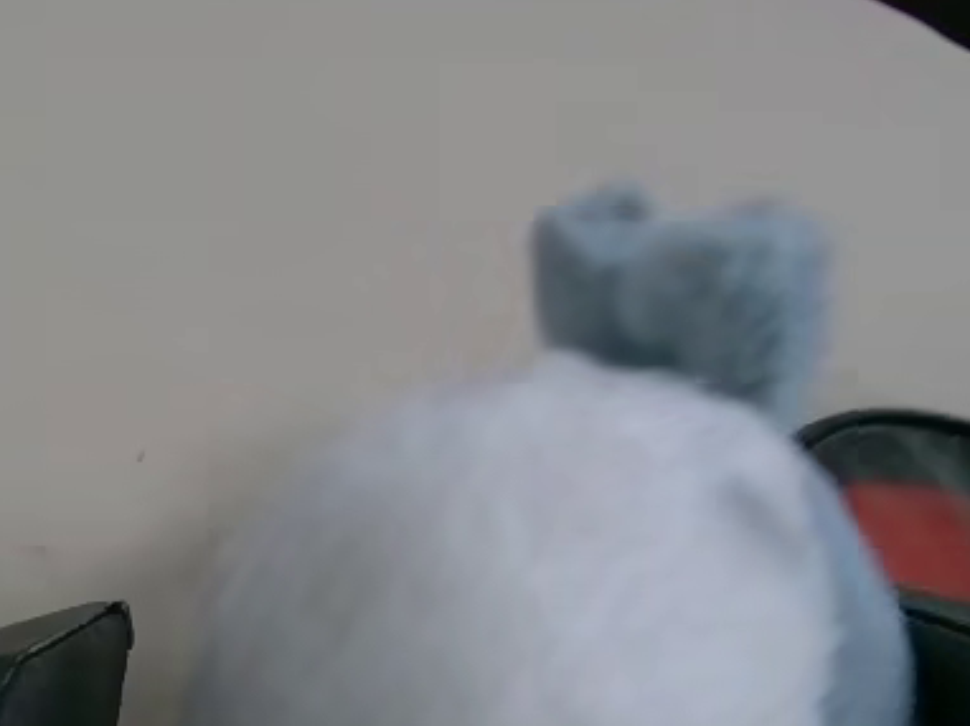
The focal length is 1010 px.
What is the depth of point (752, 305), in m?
0.079
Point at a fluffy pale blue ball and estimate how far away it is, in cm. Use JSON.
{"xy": [575, 661], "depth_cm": 6.5}
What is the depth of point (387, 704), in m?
0.068
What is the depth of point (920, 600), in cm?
8.7
